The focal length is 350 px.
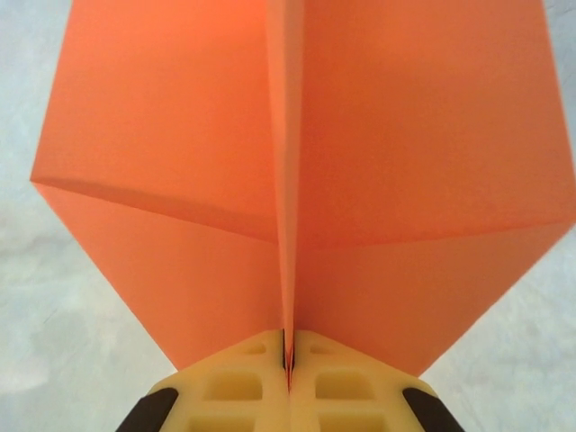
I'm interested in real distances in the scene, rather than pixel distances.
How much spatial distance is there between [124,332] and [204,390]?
106mm

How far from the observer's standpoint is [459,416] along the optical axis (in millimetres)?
139

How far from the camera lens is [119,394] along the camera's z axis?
156 millimetres

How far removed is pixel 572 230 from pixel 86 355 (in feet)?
0.668

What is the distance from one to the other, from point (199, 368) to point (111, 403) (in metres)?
0.118

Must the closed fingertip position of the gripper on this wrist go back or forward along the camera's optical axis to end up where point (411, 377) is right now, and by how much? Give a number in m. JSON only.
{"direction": "back", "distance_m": 0.028}

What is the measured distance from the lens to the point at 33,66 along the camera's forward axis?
0.150 m

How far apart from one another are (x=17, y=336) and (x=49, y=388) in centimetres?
2.8

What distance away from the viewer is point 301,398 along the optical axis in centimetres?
6.0

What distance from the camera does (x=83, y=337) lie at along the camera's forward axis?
0.511 ft

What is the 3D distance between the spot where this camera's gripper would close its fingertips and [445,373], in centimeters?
8.2

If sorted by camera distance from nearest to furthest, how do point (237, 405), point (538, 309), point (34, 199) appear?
point (237, 405) → point (538, 309) → point (34, 199)

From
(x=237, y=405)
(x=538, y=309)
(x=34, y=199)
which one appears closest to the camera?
(x=237, y=405)

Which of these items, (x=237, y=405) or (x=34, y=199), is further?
(x=34, y=199)

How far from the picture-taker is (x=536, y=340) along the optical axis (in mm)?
134

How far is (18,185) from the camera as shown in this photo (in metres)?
0.154

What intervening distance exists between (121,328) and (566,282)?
0.180 metres

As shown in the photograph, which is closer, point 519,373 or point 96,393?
point 519,373

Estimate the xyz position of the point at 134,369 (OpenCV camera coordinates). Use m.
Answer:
(-0.065, 0.067, 0.154)

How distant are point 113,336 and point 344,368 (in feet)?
0.402

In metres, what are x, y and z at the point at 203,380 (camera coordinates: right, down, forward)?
(-0.015, 0.031, 0.067)

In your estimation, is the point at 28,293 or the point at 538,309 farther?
the point at 28,293

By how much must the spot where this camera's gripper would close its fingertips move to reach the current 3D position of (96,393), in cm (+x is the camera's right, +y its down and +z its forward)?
(-8.5, 4.4, 6.4)

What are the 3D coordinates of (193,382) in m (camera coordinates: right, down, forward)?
(-0.017, 0.031, 0.066)

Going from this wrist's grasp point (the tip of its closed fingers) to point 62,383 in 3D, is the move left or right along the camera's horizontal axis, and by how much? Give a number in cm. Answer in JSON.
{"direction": "left", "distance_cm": 10.2}

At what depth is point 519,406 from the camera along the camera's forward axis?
0.136 meters

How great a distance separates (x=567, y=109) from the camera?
127mm
